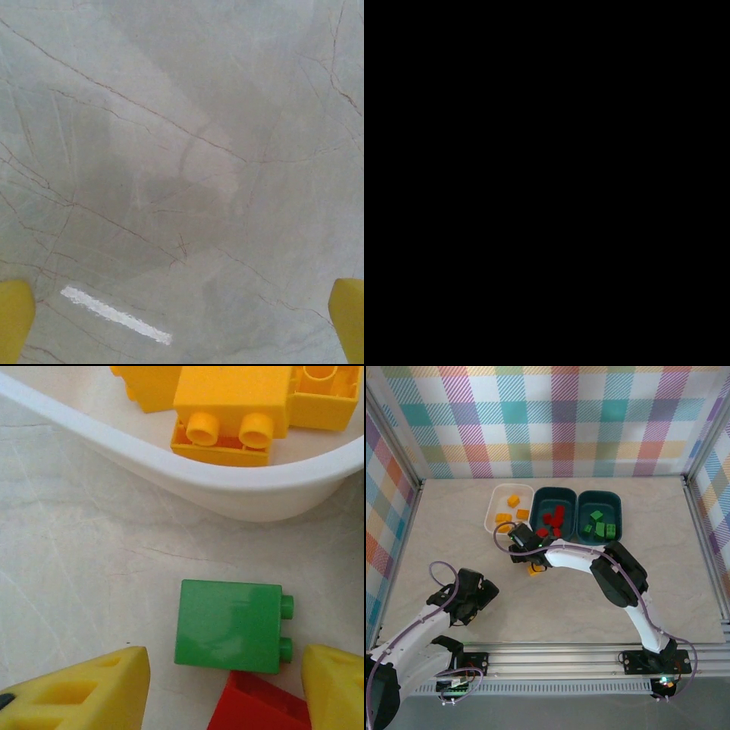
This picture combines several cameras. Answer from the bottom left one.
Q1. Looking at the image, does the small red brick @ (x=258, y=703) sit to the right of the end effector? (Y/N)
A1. Y

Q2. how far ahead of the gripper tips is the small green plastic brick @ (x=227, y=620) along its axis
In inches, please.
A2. Around 0.8 inches to go.

